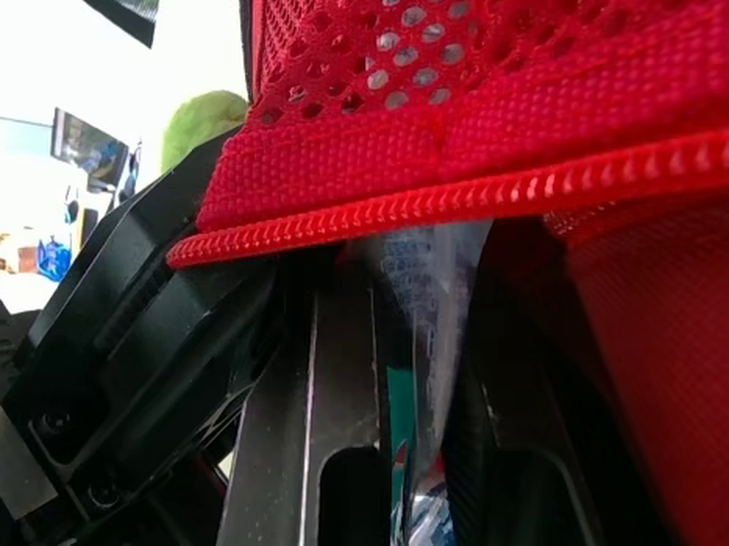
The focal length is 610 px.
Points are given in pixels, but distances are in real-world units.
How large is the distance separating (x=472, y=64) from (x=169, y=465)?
0.071 meters

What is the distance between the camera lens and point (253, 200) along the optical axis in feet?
0.218

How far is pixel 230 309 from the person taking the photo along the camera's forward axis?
69mm

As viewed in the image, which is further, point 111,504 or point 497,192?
point 111,504

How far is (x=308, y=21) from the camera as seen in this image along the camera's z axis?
0.237 ft

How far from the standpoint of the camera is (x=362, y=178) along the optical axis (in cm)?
6.3

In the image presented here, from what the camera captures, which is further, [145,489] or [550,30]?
[145,489]

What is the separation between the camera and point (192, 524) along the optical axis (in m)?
0.102

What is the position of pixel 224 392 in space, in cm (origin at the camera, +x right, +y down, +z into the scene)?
(-1.7, 1.4, 7.6)

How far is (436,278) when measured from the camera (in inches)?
2.71

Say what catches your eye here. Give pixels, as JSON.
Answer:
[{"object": "clear packet", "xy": [433, 286]}]

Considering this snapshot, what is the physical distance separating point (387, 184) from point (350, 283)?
1.5 cm

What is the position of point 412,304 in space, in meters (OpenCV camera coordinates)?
(0.005, 0.003, 0.070)

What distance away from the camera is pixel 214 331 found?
7.1cm

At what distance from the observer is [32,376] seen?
86mm

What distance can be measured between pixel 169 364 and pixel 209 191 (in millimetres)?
21
